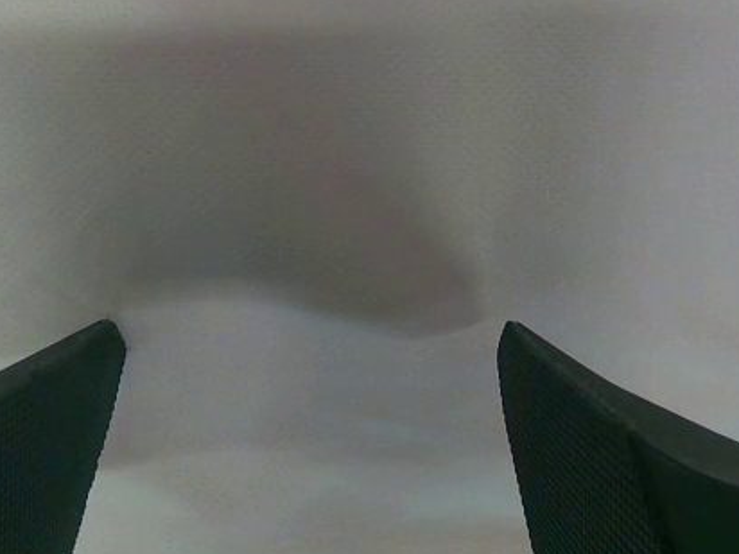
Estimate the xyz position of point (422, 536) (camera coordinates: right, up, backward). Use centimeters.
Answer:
(1.4, -7.1, -19.6)

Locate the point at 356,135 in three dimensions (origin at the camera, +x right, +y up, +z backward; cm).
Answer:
(-0.3, 2.7, -13.4)

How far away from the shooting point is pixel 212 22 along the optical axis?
0.392 ft

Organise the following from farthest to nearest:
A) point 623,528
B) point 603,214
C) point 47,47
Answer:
point 603,214 → point 47,47 → point 623,528

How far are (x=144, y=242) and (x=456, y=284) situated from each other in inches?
2.61

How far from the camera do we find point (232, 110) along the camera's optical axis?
0.13 m

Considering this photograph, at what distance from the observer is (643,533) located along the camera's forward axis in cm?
8.3

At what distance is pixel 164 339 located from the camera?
0.15m

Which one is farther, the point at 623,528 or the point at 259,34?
the point at 259,34

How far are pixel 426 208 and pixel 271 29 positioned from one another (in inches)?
1.85

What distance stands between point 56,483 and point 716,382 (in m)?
0.15

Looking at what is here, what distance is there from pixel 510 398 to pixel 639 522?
0.06 m

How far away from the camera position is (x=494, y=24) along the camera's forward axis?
0.13 meters

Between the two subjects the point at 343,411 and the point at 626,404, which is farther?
the point at 343,411

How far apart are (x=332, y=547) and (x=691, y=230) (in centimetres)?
12.1

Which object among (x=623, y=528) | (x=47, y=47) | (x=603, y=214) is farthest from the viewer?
(x=603, y=214)

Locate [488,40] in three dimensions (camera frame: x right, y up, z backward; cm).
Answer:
(2.2, 4.3, -12.8)

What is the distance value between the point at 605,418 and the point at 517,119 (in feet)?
0.21

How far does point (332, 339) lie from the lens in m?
0.16

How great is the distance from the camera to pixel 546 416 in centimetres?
12.0

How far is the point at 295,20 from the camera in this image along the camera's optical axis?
0.12 m

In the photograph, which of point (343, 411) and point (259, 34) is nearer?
point (259, 34)

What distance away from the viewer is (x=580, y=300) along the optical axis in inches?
6.37
